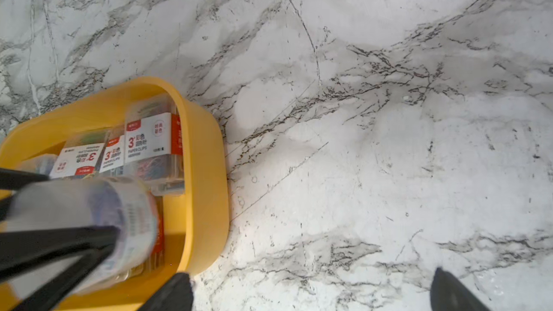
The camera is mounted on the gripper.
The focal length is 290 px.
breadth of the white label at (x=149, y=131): 32 mm
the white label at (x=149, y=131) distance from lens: 241 mm
